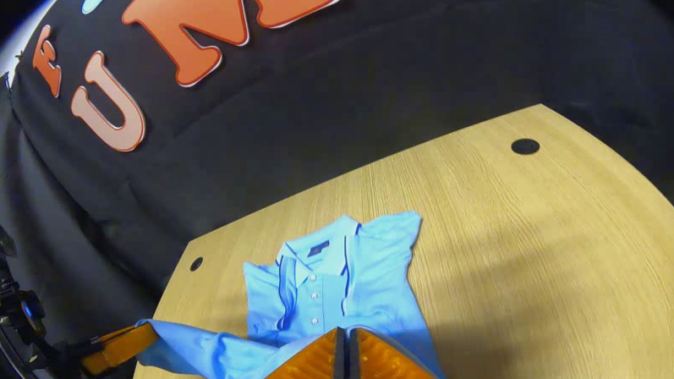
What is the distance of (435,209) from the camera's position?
1.257 feet

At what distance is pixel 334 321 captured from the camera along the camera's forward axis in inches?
11.73

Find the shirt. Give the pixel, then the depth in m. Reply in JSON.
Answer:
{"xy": [334, 283], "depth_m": 0.352}

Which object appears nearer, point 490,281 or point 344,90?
point 490,281

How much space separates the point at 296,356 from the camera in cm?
10.1

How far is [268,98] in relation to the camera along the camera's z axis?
474 millimetres

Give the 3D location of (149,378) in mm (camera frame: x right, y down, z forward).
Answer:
(-408, 436, 328)

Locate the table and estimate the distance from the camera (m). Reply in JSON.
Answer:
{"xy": [562, 259], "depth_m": 0.212}

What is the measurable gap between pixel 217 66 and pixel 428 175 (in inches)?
17.42

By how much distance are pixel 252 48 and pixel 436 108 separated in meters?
0.361

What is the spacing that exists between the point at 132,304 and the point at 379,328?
911 mm

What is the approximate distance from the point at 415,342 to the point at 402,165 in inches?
14.81

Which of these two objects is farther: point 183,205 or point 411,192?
point 183,205

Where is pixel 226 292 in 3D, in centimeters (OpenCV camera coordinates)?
(-21.6, 21.9, 45.8)

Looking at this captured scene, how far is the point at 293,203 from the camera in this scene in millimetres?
615

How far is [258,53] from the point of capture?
406mm

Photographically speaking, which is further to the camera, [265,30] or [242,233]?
[242,233]

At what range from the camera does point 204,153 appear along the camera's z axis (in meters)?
0.566

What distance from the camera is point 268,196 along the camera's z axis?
661mm
